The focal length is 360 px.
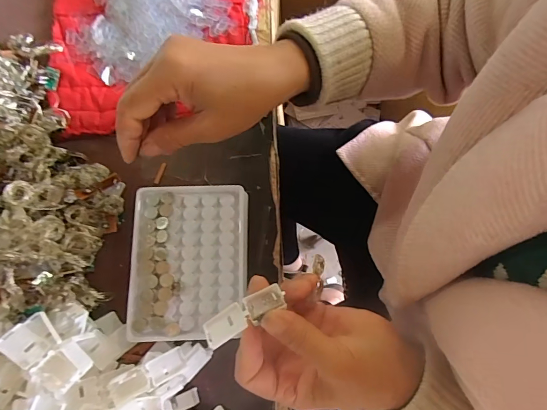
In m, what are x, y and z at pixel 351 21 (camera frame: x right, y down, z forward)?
(0.061, -0.143, 0.277)

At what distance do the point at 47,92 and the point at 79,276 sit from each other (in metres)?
0.193

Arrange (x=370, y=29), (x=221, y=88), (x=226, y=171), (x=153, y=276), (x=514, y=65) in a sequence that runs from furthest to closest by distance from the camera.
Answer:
(x=226, y=171), (x=153, y=276), (x=370, y=29), (x=221, y=88), (x=514, y=65)

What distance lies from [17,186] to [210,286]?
163 mm

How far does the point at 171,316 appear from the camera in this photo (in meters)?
0.308

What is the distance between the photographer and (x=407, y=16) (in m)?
0.283

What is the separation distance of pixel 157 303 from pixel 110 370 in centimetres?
5.9

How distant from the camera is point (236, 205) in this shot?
33.1 centimetres

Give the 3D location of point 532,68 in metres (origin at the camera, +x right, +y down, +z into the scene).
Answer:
(0.148, -0.078, 0.194)

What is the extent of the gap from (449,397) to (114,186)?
32.6 cm

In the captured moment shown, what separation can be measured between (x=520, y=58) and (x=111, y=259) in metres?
0.352

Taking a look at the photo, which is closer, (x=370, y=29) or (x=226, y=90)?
(x=226, y=90)

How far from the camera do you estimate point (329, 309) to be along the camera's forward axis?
28.2 centimetres

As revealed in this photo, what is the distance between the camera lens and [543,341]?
0.572 ft

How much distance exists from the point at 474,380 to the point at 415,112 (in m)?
0.401

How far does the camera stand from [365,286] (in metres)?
0.539

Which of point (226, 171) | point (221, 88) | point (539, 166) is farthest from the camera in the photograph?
point (226, 171)

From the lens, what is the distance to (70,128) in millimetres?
372

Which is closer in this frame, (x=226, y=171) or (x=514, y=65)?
(x=514, y=65)

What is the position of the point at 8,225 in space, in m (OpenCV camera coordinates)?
(-0.187, 0.014, 0.274)

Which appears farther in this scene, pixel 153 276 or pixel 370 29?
pixel 153 276

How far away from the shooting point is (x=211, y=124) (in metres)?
0.260

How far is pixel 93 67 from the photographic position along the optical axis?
386 mm
